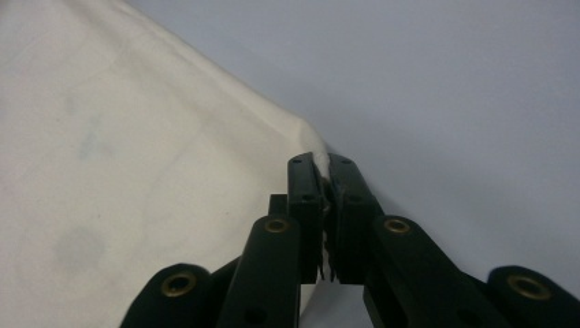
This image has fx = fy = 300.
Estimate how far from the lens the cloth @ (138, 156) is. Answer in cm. The cloth @ (138, 156) sits about 14.9 centimeters away.
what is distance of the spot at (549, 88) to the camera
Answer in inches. The depth is 6.2 inches.
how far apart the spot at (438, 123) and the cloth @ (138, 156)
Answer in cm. About 15.2 centimeters.
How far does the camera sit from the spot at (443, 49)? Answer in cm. 17.4 centimeters or so.
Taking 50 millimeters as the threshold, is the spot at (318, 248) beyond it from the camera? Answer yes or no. Yes
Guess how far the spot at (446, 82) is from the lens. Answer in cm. 16.2 centimeters from the camera.
